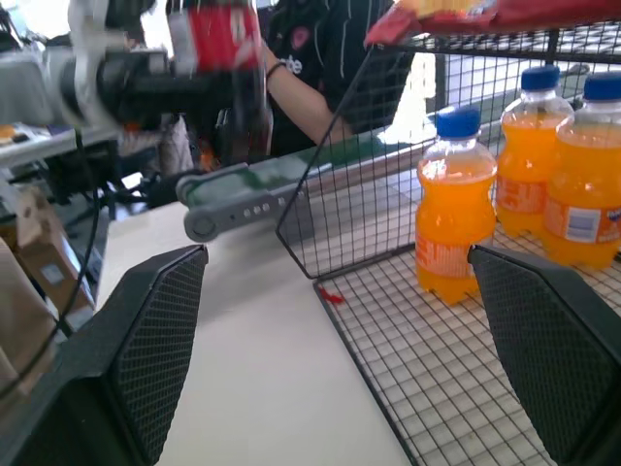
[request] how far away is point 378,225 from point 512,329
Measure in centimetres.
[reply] 38.0
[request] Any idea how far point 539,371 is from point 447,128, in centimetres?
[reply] 22.8
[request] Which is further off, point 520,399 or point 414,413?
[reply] point 414,413
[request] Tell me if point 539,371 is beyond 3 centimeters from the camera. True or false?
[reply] True.
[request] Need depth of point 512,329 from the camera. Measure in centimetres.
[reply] 8.2
